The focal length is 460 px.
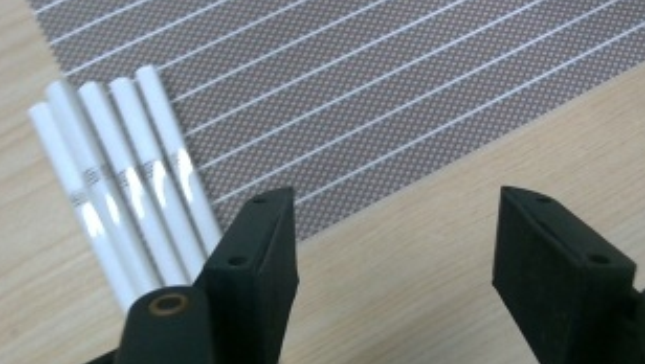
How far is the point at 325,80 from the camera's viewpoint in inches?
6.31

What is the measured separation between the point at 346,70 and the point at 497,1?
6.1cm

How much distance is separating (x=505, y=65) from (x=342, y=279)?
0.095 meters

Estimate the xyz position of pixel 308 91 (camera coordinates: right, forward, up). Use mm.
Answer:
(-4, 160, 32)

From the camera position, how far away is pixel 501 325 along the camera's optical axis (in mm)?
146

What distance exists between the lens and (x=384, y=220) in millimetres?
153

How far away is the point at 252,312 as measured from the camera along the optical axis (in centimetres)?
7.2

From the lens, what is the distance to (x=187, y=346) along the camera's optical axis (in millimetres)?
60

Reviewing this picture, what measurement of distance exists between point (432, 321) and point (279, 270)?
0.082 metres

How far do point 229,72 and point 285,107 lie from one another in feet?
0.077

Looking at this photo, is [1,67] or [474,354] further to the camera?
[1,67]

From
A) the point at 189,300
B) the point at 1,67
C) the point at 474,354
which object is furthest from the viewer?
the point at 1,67

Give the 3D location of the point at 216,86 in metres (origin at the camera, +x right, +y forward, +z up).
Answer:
(-0.036, 0.162, 0.033)

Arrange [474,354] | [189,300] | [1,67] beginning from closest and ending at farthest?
[189,300]
[474,354]
[1,67]

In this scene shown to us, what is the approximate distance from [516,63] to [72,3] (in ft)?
0.520

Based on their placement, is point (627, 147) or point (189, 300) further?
point (627, 147)

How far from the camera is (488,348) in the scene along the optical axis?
0.145 metres

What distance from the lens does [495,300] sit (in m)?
0.147

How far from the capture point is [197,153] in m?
0.159

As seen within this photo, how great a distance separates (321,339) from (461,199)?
0.067 meters

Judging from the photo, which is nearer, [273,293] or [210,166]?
[273,293]

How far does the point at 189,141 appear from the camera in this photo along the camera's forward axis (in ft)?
0.523

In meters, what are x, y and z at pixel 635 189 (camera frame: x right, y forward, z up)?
(0.110, 0.150, -0.002)
